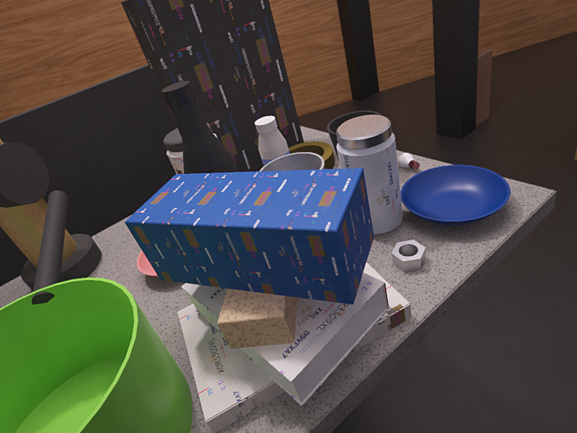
Input: In this photo, does point [51, 322] lie less than 700 millimeters from the point the shot was taken from? Answer yes or no.
Output: yes
Input: In this photo, does the jar @ [379, 165] lie less than 600 millimeters from the point the shot was taken from? Answer yes or no.
Output: yes
Input: In this photo, does point [423, 217] lie less than 700 millimeters from the point the shot was taken from? Answer yes or no.
Output: yes
Input: In this photo, does the nut @ [409, 250] lie less than 1000 millimeters from the point the shot was taken from? Answer yes or no.
Output: yes
